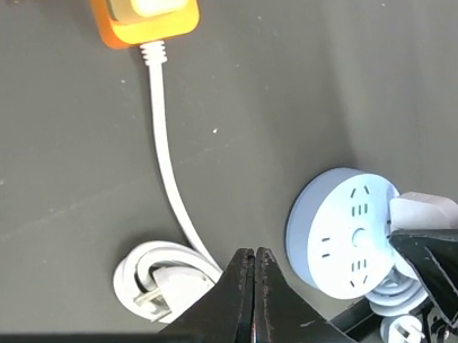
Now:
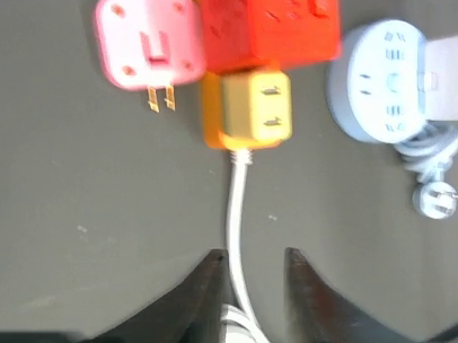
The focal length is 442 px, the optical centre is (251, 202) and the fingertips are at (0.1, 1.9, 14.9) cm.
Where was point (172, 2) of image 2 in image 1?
out of view
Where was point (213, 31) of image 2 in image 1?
out of view
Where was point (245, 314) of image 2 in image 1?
[198, 253]
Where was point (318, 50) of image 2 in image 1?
out of view
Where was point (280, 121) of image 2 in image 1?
out of view
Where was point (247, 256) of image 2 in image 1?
[187, 182]
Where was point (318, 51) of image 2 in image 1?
out of view
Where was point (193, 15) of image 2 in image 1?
out of view
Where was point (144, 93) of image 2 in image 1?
out of view
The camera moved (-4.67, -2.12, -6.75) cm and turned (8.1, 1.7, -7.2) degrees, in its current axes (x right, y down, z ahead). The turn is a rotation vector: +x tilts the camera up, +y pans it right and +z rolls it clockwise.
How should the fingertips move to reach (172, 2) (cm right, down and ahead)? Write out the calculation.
In image 1: out of view, so can't triangulate
Depth by eye ≈ 27.9 cm
Right of the camera = (x - centre x) · depth / focal length = (172 - 251) · 27.9 / 442 = -5.0 cm
Down from the camera = (y - centre y) · depth / focal length = (2 - 202) · 27.9 / 442 = -12.6 cm
Offset = (right, down, depth) - fingertips = (-5.0, -12.6, 27.9) - (0.1, 1.9, 14.9) = (-5.1, -14.5, 13.0) cm
Would the fingertips close on that exact spot? no
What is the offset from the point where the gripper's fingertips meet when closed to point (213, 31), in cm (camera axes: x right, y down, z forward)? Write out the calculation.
In image 1: out of view, so can't triangulate
Depth by eye ≈ 26.5 cm
Right of the camera = (x - centre x) · depth / focal length = (213 - 251) · 26.5 / 442 = -2.3 cm
Down from the camera = (y - centre y) · depth / focal length = (31 - 202) · 26.5 / 442 = -10.3 cm
Offset = (right, down, depth) - fingertips = (-2.3, -10.3, 26.5) - (0.1, 1.9, 14.9) = (-2.4, -12.2, 11.6) cm
Would the fingertips close on that exact spot? no
